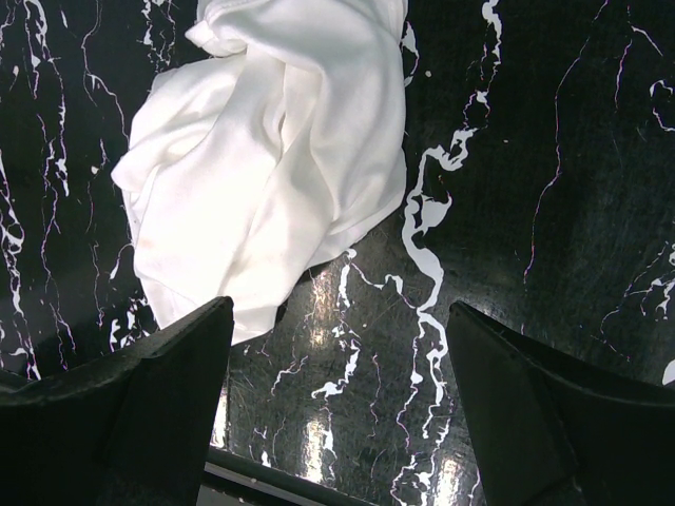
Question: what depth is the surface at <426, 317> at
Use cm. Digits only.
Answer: 23.1

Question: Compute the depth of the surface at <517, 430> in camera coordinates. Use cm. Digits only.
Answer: 8.9

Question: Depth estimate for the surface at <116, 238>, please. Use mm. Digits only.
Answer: 293

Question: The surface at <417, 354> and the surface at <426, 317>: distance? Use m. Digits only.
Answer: 0.024

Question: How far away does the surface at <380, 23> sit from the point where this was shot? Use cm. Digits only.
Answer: 18.4

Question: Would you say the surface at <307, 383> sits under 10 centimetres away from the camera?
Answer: No.

